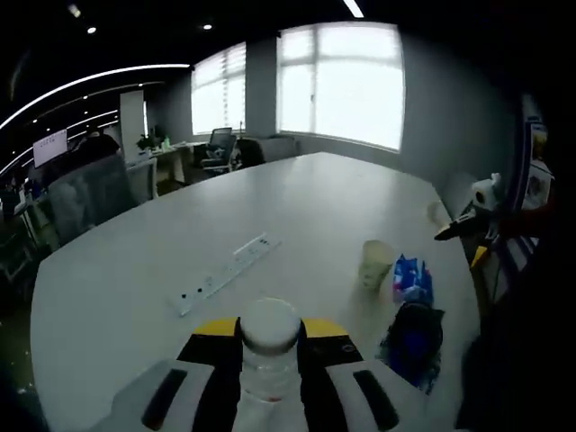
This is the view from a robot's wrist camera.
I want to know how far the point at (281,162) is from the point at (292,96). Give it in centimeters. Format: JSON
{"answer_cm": 190.1}
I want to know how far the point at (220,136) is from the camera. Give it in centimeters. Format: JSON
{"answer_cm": 258.3}
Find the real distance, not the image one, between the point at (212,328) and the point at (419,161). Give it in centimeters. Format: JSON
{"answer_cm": 233.6}
